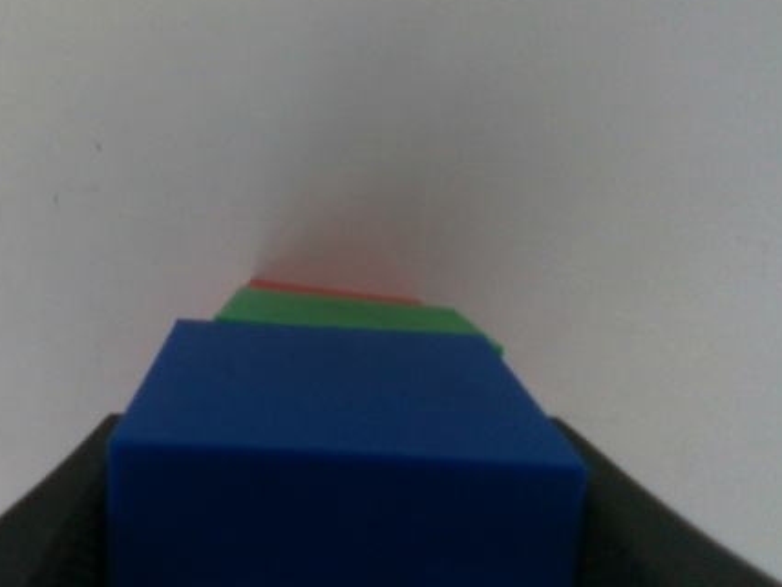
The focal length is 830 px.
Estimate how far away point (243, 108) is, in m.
0.23
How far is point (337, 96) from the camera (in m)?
0.23
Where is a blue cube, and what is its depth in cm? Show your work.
Position in the image: (344, 450)
Edges: (110, 454), (574, 454)
Apparent size = 574 − 110 = 464 px
True size ≈ 5.5 cm
Depth = focal length × true size / apparent size = 830 × 5.5 / 464 = 9.8 cm
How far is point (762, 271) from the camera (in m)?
0.23
